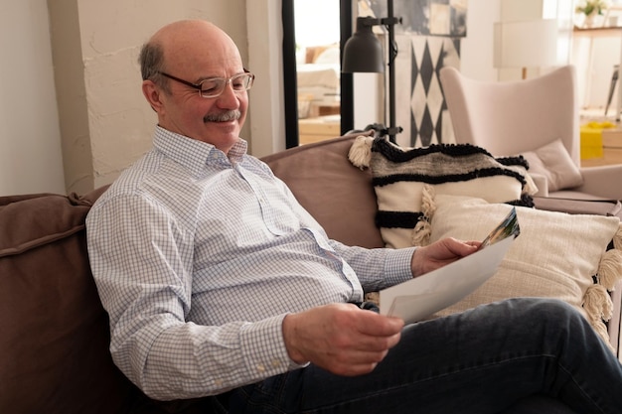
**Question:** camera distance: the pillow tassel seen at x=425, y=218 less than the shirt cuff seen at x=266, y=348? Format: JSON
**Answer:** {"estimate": false}

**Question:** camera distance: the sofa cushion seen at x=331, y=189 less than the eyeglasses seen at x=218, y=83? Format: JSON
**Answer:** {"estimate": false}

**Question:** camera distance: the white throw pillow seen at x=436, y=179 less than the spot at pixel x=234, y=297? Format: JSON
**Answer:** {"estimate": false}

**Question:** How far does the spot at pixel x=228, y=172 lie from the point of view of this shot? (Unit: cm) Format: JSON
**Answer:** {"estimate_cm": 212}

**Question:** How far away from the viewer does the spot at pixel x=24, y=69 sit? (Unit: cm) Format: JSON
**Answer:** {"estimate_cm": 253}

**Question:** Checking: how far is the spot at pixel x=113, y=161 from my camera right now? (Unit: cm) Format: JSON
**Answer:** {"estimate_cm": 276}

